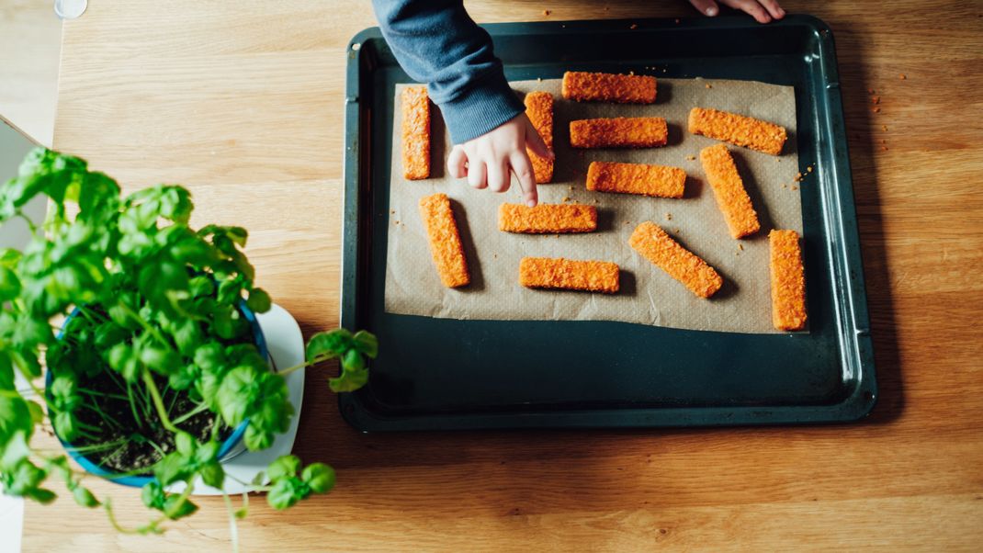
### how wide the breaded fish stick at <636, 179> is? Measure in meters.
0.027 m wide.

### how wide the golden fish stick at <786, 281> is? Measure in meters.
0.029 m wide.

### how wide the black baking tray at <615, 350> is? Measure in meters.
0.456 m wide.

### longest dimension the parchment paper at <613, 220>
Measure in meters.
Maybe 0.374 m.

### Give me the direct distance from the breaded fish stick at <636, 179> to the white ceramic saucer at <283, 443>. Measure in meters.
roughly 0.384 m

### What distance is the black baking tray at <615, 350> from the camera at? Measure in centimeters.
73.4 cm.

